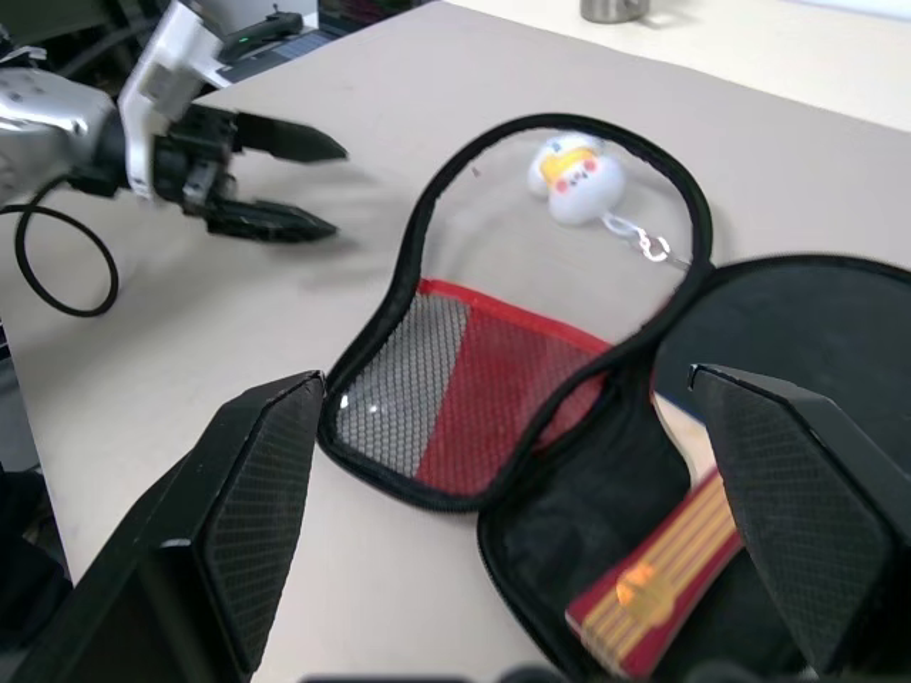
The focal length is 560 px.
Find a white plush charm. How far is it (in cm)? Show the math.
Position in the image: (580, 181)
Opposite edges: (547, 142), (607, 214)
Apparent size = √((607 − 547)² + (214 − 142)²) = 94 px
Actual size ≈ 6.3 cm
Depth = focal length × actual size / apparent size = 560 × 6.3 / 94 = 37.5 cm
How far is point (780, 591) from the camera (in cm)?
7.7
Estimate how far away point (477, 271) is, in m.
0.359
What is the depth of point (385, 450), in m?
0.277
